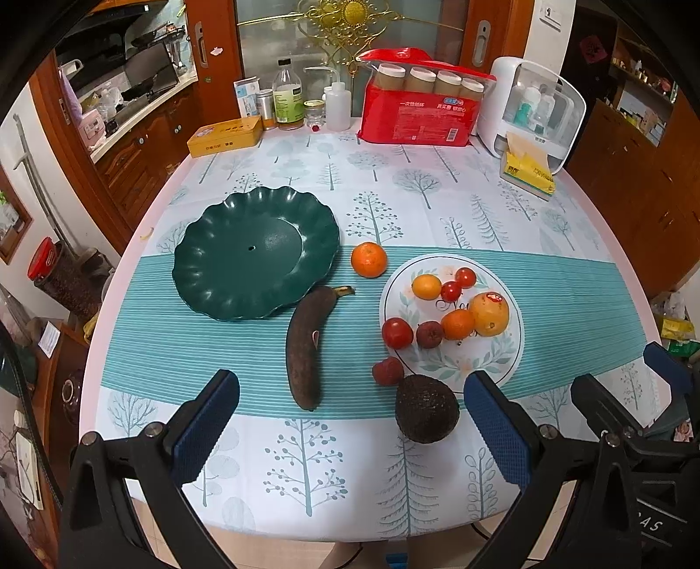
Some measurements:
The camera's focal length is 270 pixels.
From the lens, the brown banana at (304, 346) is about 26.5cm away.
Along the camera's viewing axis, the mandarin at (369, 259) is 32.0cm out.
Along the camera's viewing axis, the empty dark green scalloped plate at (256, 254) is 35.4cm out.
When the yellow tissue pack at (527, 171) and the white floral plate at (503, 359) are compared by camera distance, the farther is the yellow tissue pack.
The distance from the camera to the white organizer at (532, 110) minus the distance to the large orange at (490, 314) comes out to 17.8cm.
From the yellow tissue pack at (527, 171) to the yellow tin at (225, 136) it is 69.4cm.
In the real scene, the brown banana at (304, 346) and the small red fruit at (387, 371) are separated by 8.6cm, point to point.
